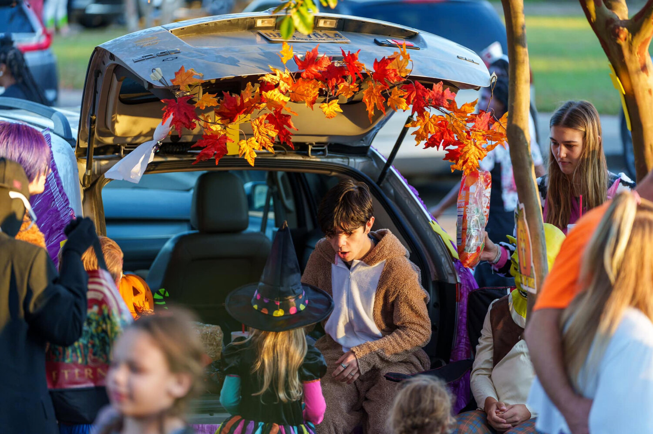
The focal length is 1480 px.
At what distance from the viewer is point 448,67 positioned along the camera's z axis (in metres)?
6.13

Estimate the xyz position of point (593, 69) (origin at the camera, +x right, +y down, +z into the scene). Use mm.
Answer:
(5896, -3249, 32656)

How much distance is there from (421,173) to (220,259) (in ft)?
30.1

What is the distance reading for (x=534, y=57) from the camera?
113 ft

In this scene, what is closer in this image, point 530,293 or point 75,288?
point 75,288

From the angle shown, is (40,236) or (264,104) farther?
(264,104)

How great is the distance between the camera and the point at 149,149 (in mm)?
6062

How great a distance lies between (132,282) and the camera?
653 centimetres

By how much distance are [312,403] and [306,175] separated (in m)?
3.64

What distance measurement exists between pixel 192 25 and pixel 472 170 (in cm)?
141

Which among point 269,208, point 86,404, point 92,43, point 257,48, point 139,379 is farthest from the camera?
point 92,43

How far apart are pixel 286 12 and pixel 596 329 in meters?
1.43

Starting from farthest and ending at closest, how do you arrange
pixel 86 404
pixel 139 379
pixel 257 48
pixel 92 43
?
1. pixel 92 43
2. pixel 257 48
3. pixel 86 404
4. pixel 139 379

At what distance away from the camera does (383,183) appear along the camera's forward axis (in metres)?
7.61

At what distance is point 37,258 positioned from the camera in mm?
4309

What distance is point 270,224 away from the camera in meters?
9.89

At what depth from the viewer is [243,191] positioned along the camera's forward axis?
26.7 feet

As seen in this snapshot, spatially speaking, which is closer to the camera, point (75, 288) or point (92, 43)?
point (75, 288)

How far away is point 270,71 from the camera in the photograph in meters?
5.57

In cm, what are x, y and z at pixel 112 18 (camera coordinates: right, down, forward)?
(-584, -542, 4028)

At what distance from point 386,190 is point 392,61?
69.2 inches

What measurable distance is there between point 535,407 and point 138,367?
117 cm

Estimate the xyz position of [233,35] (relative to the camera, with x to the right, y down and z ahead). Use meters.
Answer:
(-0.39, -0.75, 6.11)
